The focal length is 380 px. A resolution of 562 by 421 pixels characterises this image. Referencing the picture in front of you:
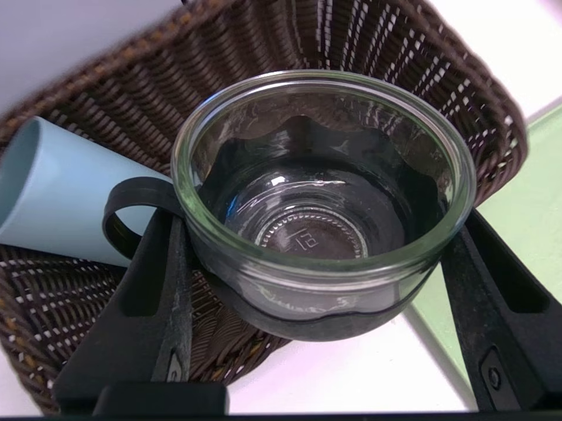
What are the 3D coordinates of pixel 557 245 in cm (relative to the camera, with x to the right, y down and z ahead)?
(20.2, 2.5, 27.3)

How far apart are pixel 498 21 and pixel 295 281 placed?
358mm

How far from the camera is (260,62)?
28.7 cm

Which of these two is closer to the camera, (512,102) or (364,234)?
(364,234)

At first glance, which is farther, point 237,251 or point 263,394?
point 263,394

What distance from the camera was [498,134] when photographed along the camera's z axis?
0.20m

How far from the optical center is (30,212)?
189 millimetres

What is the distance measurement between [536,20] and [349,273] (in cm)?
36.7

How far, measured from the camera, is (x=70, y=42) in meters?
0.21

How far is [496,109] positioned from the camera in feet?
0.67

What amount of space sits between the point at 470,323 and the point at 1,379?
35.1 cm

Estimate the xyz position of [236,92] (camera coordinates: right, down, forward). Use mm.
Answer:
(-15, -40, 126)

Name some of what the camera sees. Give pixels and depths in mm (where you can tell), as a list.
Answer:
- light blue cup (58, 193): 194 mm
- clear glass bowl (321, 193)

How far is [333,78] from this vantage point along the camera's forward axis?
131 millimetres

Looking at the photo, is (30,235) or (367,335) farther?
(367,335)

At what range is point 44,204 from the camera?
191 mm

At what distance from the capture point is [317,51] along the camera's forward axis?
12.01 inches

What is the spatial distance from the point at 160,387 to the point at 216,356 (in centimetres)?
13.4
